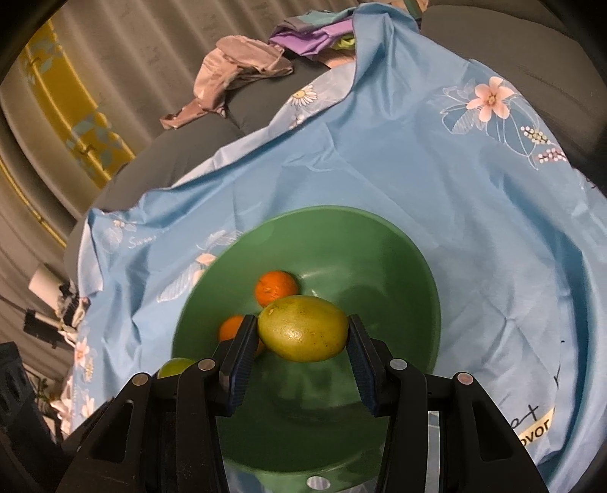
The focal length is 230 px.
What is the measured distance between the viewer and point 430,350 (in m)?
0.099

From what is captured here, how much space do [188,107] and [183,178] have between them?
238 mm

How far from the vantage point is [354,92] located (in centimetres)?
39.1

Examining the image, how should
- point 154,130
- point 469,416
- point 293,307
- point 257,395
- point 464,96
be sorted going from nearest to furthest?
1. point 469,416
2. point 293,307
3. point 257,395
4. point 464,96
5. point 154,130

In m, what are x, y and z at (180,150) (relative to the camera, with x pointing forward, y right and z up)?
(0.470, -0.301, 0.268)

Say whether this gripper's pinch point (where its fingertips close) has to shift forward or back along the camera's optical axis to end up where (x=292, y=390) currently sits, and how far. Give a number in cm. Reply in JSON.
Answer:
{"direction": "forward", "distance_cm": 5.3}

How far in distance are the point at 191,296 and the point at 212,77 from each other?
520 mm

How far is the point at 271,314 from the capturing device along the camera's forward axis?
106mm

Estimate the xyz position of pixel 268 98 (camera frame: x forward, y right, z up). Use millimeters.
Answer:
(445, -81, 374)

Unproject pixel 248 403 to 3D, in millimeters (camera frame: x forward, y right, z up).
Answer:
(172, -47, -125)

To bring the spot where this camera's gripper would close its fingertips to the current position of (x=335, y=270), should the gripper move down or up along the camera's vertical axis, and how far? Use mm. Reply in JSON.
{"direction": "up", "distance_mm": 26}

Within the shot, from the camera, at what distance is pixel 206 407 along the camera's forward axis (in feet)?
0.178

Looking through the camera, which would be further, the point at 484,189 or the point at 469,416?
the point at 484,189

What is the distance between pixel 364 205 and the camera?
289mm

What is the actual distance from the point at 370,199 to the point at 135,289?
0.435m

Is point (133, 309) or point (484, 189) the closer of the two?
point (484, 189)

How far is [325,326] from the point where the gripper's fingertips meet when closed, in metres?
0.031

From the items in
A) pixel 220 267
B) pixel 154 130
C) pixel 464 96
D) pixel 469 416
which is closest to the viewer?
pixel 469 416

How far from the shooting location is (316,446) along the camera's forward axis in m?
0.124

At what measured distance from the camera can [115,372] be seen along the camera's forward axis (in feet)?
0.919

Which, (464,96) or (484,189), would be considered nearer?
(484,189)

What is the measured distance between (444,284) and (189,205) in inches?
21.44

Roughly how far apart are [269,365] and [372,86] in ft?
1.790

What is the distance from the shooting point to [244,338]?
9.3 centimetres

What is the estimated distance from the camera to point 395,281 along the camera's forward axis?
0.568 ft

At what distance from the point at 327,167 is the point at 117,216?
50.5 centimetres

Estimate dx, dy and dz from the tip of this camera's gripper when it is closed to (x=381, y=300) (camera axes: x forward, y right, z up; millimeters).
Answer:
(64, 67, 1)
